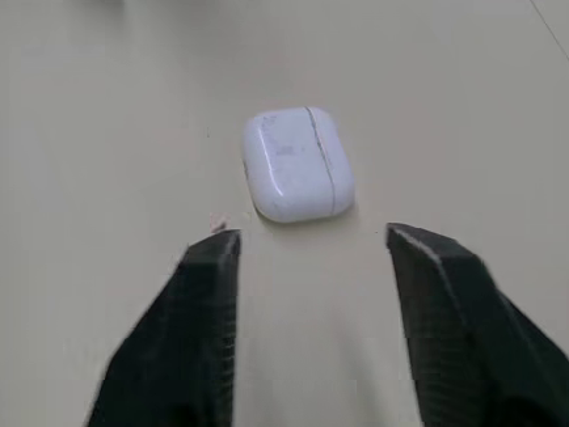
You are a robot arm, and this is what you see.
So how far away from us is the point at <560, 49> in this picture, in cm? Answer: 30 cm
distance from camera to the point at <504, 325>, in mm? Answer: 66 mm
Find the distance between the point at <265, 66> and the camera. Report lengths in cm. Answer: 25 cm
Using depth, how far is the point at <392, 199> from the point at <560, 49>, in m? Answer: 0.16 m
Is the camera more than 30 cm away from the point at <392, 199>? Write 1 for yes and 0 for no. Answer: 0
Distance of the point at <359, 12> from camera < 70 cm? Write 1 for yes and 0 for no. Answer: 1
